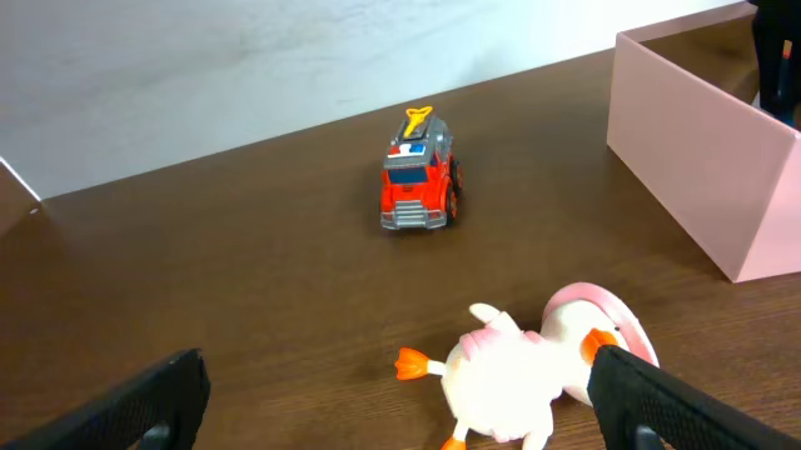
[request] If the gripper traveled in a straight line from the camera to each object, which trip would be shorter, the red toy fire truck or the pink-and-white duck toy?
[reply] the pink-and-white duck toy
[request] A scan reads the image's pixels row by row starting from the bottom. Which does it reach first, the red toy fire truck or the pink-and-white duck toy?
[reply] the pink-and-white duck toy
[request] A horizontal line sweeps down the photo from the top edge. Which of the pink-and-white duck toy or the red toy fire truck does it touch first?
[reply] the red toy fire truck
